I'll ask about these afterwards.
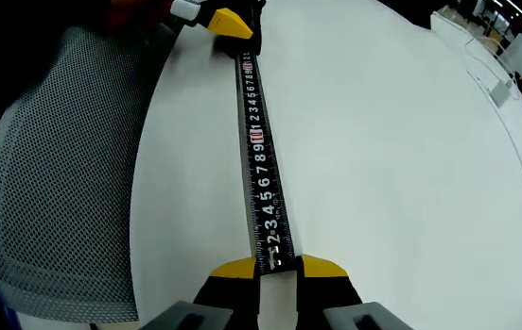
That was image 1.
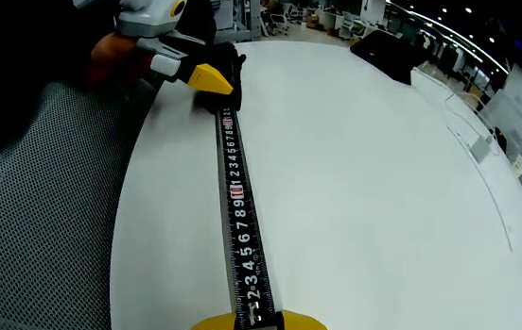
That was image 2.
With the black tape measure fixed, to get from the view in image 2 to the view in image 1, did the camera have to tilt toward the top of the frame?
no
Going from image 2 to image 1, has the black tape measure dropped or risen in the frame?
risen
